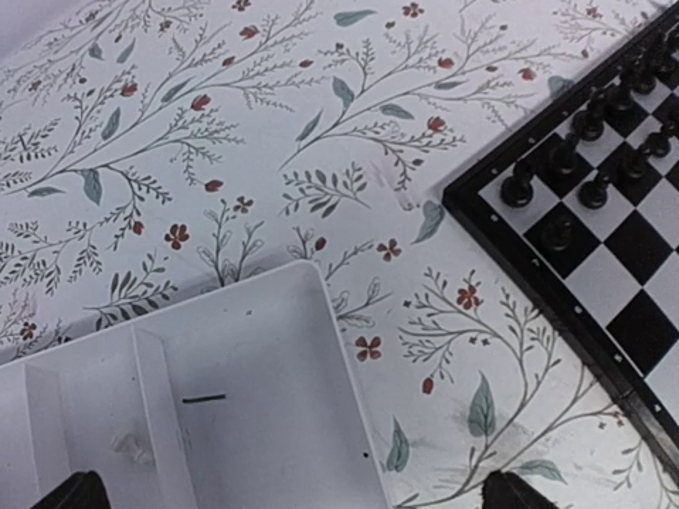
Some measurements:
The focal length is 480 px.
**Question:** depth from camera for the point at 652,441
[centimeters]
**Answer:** 19.8

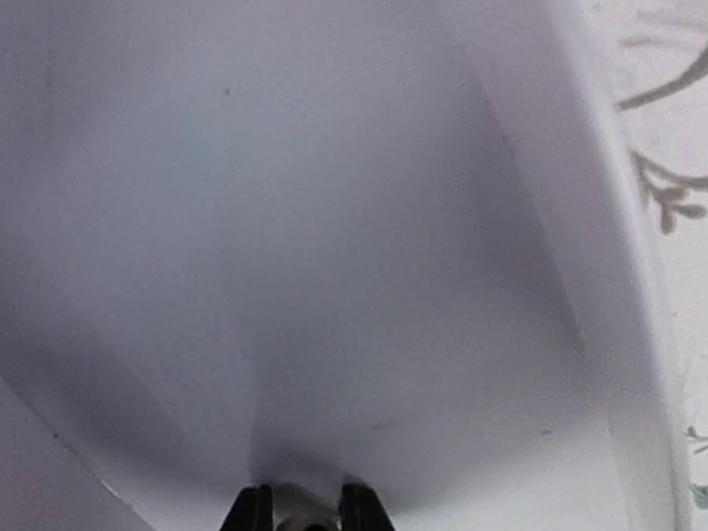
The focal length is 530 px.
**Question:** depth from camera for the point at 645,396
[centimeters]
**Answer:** 8.2

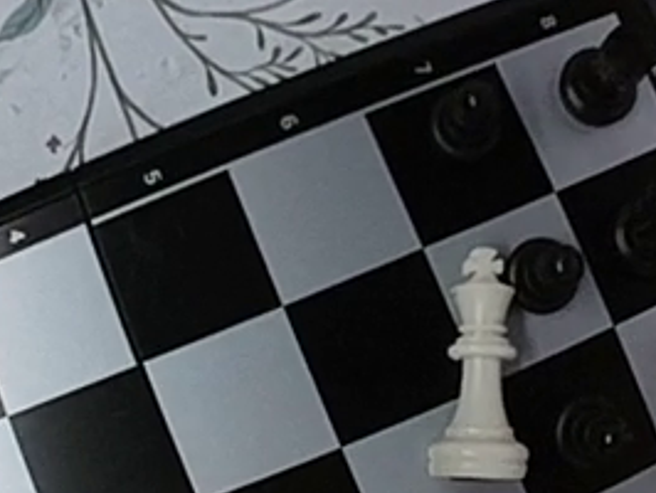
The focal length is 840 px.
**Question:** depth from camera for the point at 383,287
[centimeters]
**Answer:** 17.4

